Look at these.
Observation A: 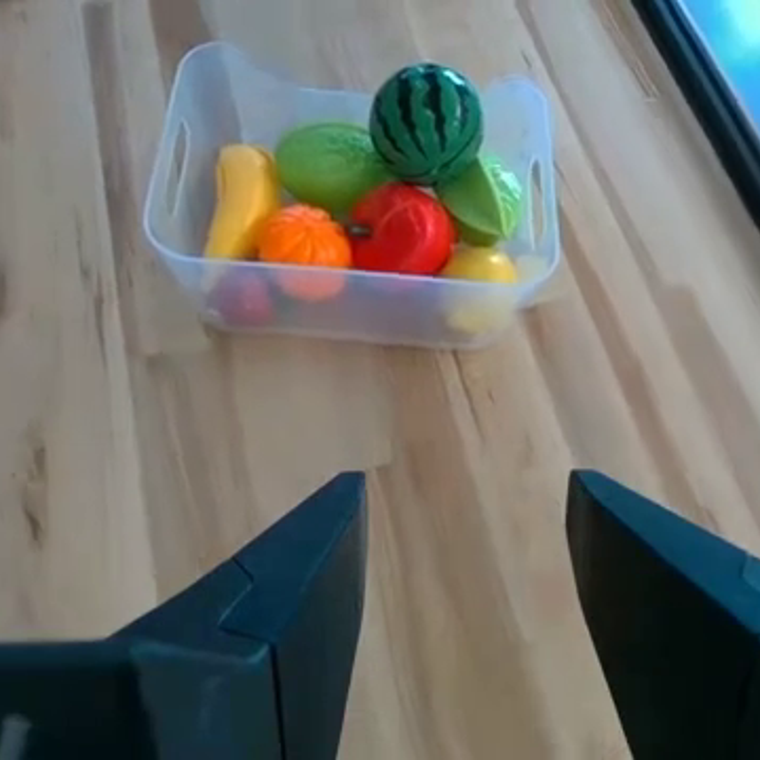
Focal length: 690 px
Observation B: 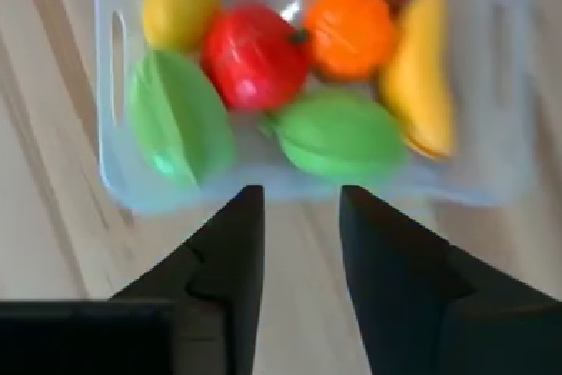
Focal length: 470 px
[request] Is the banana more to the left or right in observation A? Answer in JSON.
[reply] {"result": "left"}
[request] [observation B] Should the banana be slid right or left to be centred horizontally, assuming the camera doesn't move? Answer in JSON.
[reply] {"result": "left"}
